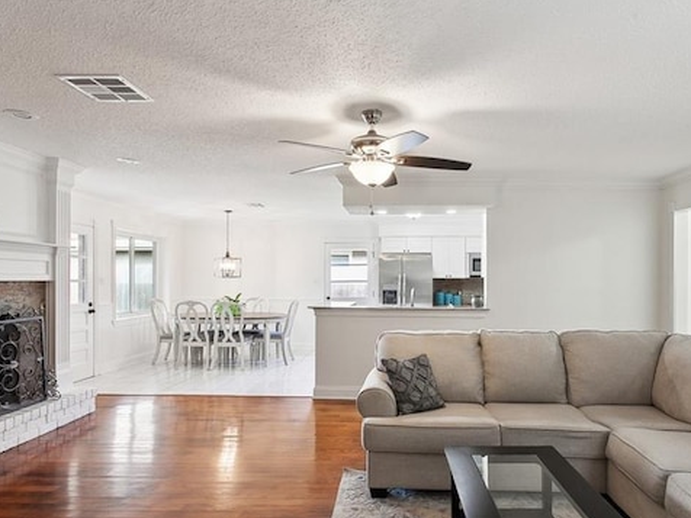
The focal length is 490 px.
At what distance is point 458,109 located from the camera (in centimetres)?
324

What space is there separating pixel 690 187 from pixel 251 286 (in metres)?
7.29

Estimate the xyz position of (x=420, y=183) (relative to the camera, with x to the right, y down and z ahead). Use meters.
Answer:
(0.85, -0.85, 5.50)

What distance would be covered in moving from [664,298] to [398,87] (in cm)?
433

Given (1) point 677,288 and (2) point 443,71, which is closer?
(2) point 443,71

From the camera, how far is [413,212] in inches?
230

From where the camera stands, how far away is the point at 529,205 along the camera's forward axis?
5.60 metres

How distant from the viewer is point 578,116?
131 inches

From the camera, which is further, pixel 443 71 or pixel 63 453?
pixel 63 453

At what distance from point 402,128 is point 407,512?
8.52 ft

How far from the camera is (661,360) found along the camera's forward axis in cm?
321

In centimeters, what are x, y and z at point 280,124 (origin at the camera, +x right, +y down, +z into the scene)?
(-46, -98, 364)

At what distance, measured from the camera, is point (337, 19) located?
7.14 feet

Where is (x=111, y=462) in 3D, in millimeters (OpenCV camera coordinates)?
(-1710, 1496, 3686)

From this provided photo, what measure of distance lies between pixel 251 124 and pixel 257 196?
321 centimetres

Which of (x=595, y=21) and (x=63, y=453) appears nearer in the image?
(x=595, y=21)

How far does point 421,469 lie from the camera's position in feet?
9.41

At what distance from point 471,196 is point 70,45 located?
4.06 meters

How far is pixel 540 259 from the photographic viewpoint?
555 centimetres

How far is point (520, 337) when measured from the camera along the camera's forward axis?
3.59 metres

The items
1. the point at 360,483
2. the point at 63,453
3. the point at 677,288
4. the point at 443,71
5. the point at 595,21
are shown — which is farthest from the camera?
the point at 677,288

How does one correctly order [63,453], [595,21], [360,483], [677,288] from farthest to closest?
[677,288] > [63,453] > [360,483] > [595,21]

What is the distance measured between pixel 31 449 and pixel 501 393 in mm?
3704
